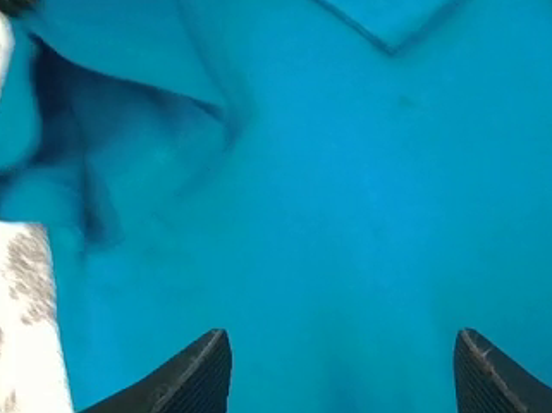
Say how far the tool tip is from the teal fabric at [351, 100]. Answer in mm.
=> Around 134 mm, I'd say.
